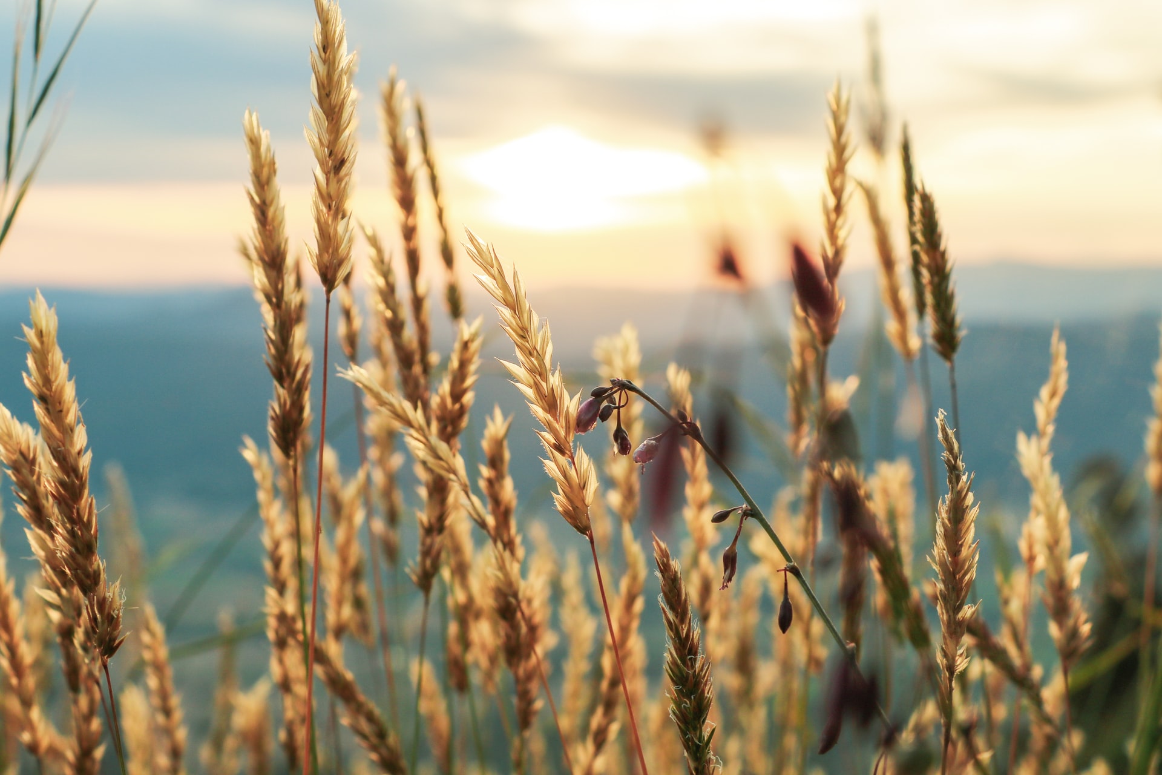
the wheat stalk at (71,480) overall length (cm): 8.2
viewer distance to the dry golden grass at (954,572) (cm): 23.1
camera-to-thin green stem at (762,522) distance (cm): 22.2
